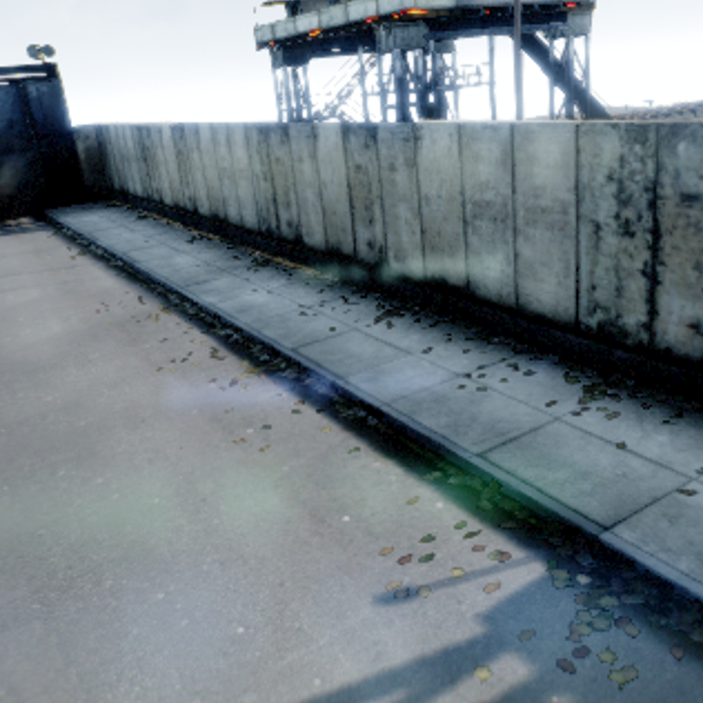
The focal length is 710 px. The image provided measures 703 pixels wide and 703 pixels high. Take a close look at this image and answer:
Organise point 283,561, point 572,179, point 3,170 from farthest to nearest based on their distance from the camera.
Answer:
1. point 3,170
2. point 572,179
3. point 283,561

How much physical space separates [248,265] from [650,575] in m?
13.6

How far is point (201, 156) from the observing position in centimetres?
2150

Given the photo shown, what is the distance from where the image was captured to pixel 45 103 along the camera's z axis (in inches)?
1214

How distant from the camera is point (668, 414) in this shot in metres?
8.75

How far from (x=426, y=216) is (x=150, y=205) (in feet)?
58.6

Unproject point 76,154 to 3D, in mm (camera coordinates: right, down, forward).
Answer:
(-12425, -8995, 32035)

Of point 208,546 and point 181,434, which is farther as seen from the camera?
point 181,434

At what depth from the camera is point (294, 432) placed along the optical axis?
32.1ft

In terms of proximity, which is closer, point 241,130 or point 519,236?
point 519,236

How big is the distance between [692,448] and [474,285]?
4914mm

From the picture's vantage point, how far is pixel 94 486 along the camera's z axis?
9020mm

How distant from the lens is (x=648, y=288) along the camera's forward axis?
9047 mm

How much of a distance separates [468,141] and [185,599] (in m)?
7.90

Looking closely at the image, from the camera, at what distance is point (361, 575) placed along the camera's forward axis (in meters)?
6.92

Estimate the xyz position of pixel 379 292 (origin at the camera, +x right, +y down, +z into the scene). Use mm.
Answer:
(586, -1257, 14693)

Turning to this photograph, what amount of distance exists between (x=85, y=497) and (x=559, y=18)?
29.0 m

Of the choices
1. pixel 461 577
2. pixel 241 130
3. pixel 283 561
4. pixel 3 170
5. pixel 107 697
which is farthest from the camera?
pixel 3 170

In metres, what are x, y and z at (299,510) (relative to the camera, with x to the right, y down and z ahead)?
(-0.58, 1.75, 8.04)

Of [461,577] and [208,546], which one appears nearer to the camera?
[461,577]

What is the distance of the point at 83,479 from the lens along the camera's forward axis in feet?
30.2

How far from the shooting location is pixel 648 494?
7.27 metres

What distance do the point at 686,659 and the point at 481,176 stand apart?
7575 millimetres
